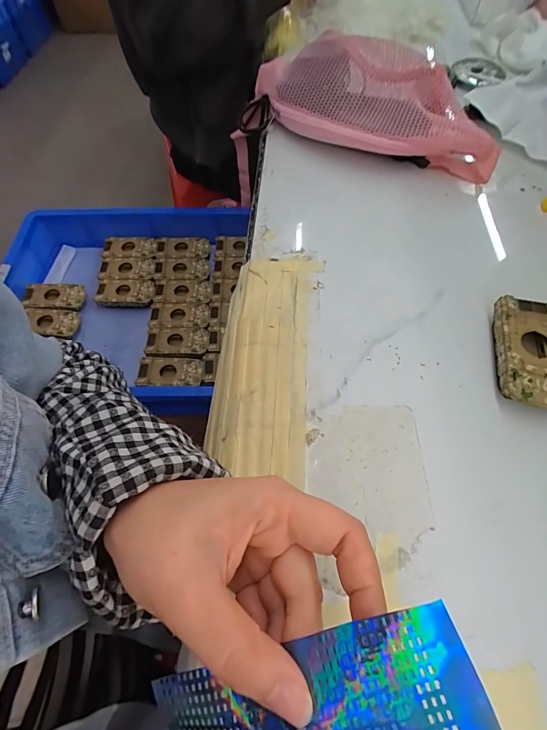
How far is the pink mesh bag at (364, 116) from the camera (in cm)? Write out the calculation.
Endpoints: (256, 81), (499, 148)
Real span ≈ 30.0 cm
Span in pixels = √((499 - 256)² + (148 - 81)²) = 252 px
Focal length ≈ 360 px
Distance from the camera = focal length × real span / span in pixels = 360 × 30.0 / 252 = 42.9 cm
